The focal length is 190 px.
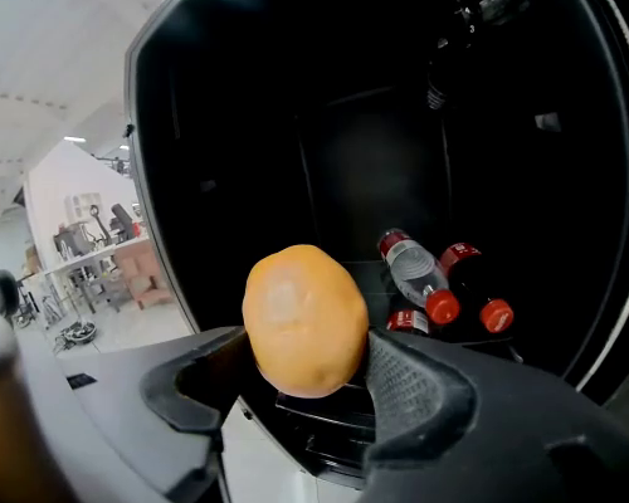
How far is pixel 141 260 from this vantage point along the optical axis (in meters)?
1.643

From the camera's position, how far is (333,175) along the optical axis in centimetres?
38.2

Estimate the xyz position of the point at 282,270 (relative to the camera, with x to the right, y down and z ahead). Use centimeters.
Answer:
(-1.5, 0.9, 9.0)

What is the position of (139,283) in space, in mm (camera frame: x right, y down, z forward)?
(-2239, 462, 1896)

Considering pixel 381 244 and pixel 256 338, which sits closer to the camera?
pixel 256 338

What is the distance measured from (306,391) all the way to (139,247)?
7.824 ft

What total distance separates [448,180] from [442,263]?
16.8 centimetres

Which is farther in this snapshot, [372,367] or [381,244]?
[381,244]

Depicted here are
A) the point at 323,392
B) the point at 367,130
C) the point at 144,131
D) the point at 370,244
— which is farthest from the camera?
the point at 370,244

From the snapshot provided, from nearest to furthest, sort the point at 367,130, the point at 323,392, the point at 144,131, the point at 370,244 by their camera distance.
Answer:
the point at 323,392, the point at 144,131, the point at 367,130, the point at 370,244

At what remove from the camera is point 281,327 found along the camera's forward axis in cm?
8.2

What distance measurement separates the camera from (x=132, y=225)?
1860 millimetres

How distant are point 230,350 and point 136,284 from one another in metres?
2.864

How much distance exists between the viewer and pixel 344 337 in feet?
0.277

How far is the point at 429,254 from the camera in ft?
0.856

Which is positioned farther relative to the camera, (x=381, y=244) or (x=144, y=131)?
(x=381, y=244)

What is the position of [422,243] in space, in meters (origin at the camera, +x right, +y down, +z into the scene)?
(0.223, -0.014, 0.370)

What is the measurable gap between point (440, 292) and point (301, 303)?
0.537 ft

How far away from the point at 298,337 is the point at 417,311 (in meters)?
0.218

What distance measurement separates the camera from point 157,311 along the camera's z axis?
1809mm

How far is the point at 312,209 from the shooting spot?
431 mm

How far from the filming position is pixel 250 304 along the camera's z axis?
0.091 m

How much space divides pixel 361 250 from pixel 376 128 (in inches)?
10.12
